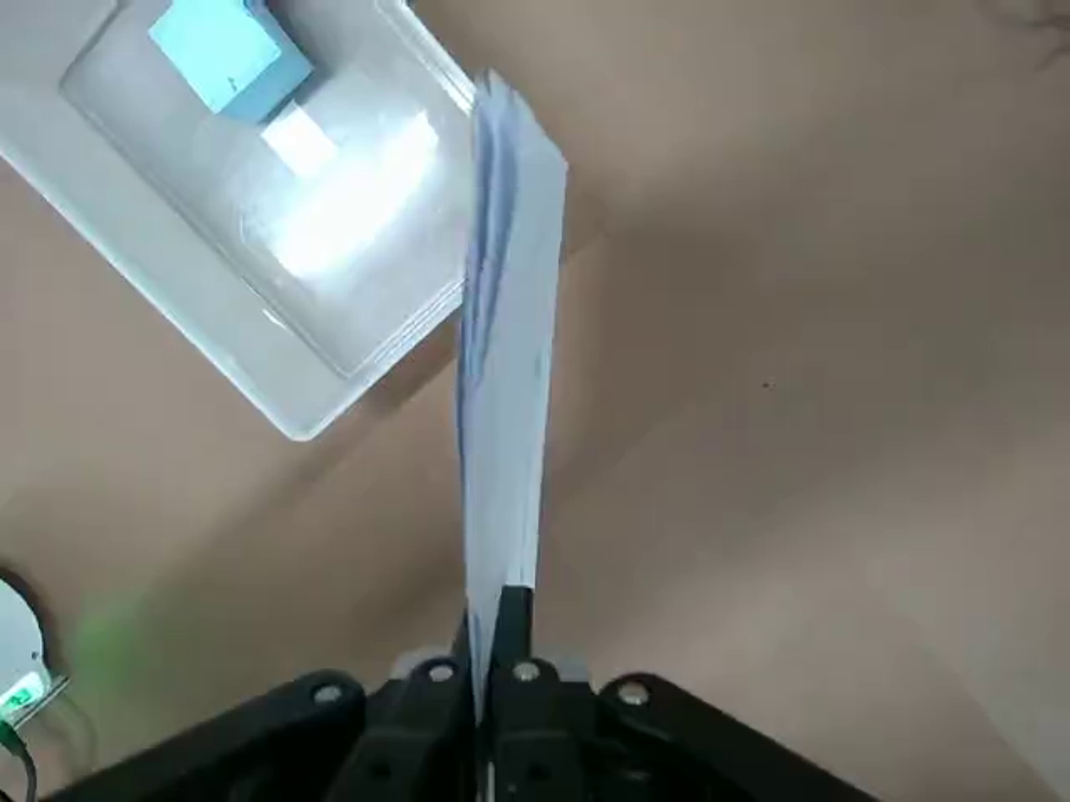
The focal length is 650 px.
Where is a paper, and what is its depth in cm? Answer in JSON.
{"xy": [522, 171], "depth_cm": 15.2}
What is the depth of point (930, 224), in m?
0.469
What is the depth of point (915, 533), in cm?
54.4
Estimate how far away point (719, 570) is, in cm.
56.4
